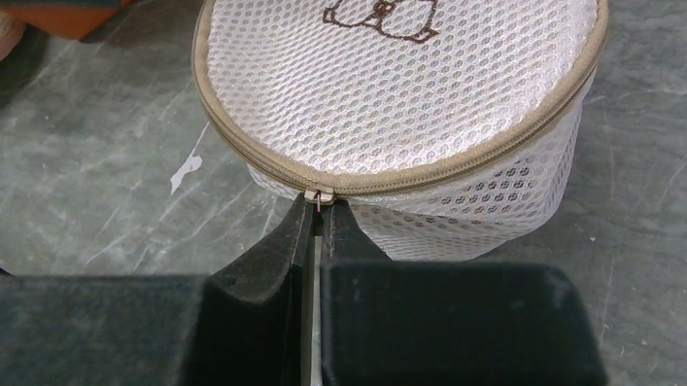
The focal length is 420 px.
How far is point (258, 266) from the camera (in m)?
0.082
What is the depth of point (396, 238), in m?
0.161
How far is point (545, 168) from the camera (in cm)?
14.6
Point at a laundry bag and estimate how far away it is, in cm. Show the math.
Pixel: (400, 38)
Endpoints: (198, 89), (587, 89)
Size in the image = 587 − 198 = 389 px
Physical size ≈ 13.7 cm
Distance = focal length × physical size ÷ size in the image = 420 × 13.7 ÷ 389 = 14.8 cm
